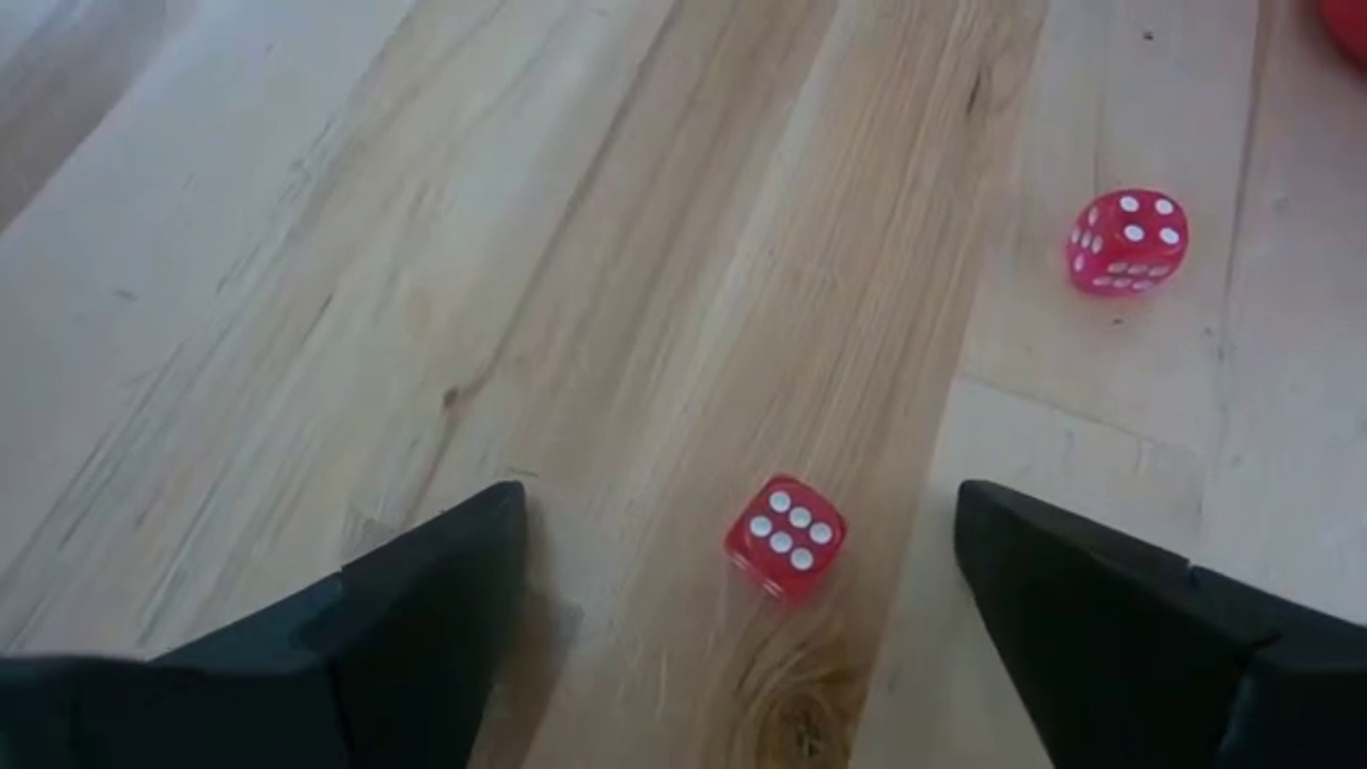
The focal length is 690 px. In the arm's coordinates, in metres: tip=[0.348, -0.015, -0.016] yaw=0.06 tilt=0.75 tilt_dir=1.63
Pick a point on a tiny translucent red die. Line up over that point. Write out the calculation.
Tiny translucent red die: at (784, 532)
Spot straight below the gripper: (751, 511)
Error right in the picture ≈ 0.004 m
Error up in the picture ≈ -0.005 m
Picture right, in the arm's axes = (cos(yaw), sin(yaw)) = (cos(0.06), sin(0.06)) = (0.998, 0.060)
Picture up, in the arm's axes = (-sin(yaw), cos(yaw)) = (-0.060, 0.998)
Move = error right · picture right + error up · picture up = 0.004 · (0.998, 0.060) + (-0.005) · (-0.060, 0.998) = (0.004, -0.005) m
Goal = tip + move = (0.348, -0.015) + (0.004, -0.005) = (0.352, -0.020) m
Distance to move = √(0.004² + (-0.005)²) = 0.006 m
Lined up before the move (within 0.02 m)? 0.006 < 0.02, so yes
